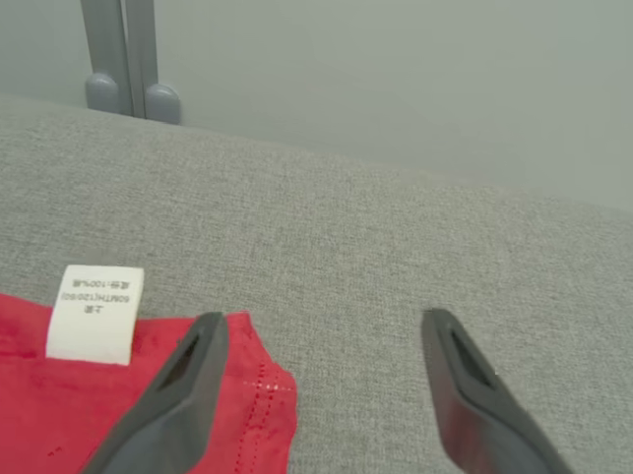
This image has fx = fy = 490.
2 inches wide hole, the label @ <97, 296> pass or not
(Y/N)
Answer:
Y
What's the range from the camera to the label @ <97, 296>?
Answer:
Roughly 156 millimetres from the viewpoint.
